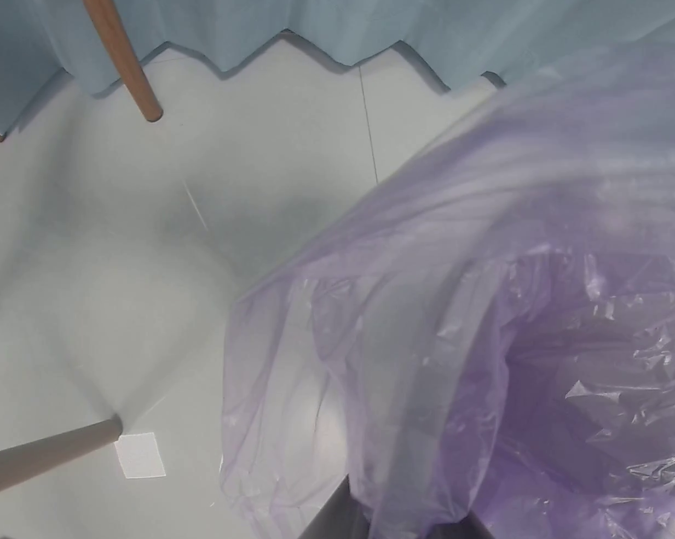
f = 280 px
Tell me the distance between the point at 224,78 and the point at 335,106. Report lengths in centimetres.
Roughly 17.9cm
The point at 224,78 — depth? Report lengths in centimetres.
Roughly 40.3cm
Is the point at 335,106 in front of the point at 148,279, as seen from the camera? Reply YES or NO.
NO
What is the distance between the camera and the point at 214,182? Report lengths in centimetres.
Roughly 36.6cm
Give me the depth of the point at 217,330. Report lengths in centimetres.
Roughly 32.1cm
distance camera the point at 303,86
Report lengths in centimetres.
Roughly 42.3cm
